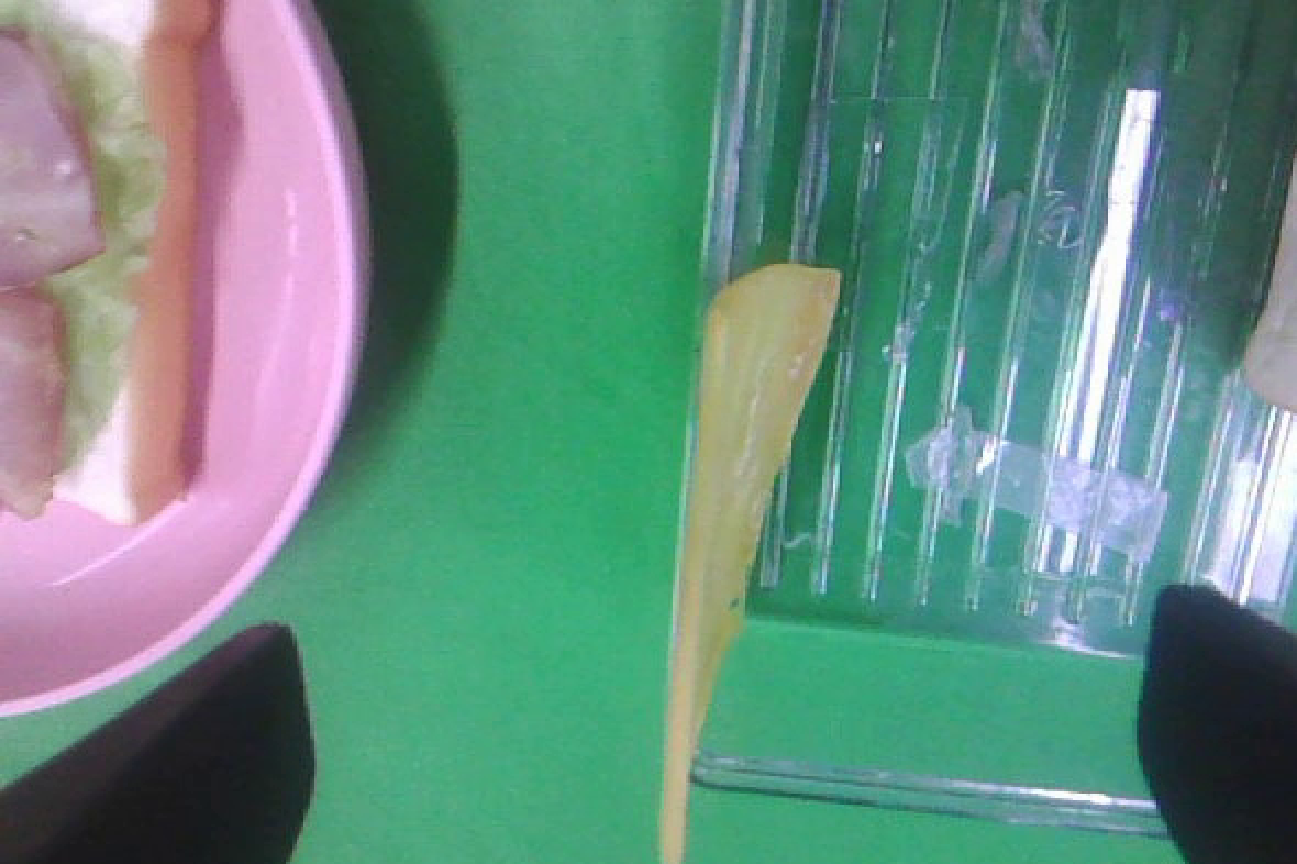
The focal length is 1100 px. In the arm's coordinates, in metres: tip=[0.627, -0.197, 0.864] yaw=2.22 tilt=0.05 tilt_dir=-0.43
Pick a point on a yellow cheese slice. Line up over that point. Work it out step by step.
Yellow cheese slice: pixel (735, 460)
Spot straight below the gripper: (713, 458)
Error right in the picture ≈ 0.004 m
Error up in the picture ≈ -0.004 m
Picture right, in the arm's axes = (cos(yaw), sin(yaw)) = (cos(2.22), sin(2.22)) = (-0.605, 0.797)
Picture up, in the arm's axes = (-sin(yaw), cos(yaw)) = (-0.797, -0.605)
Move = error right × picture right + error up × picture up = 0.004 × (-0.605, 0.797) + (-0.004) × (-0.797, -0.605) = (0.001, 0.006) m
Target = tip + move = (0.627, -0.197) + (0.001, 0.006) = (0.628, -0.191) m
Distance to move = √(0.001² + 0.006²) = 0.006 m
Lined up before moving (within 0.02 m)? 0.006 < 0.02, so yes
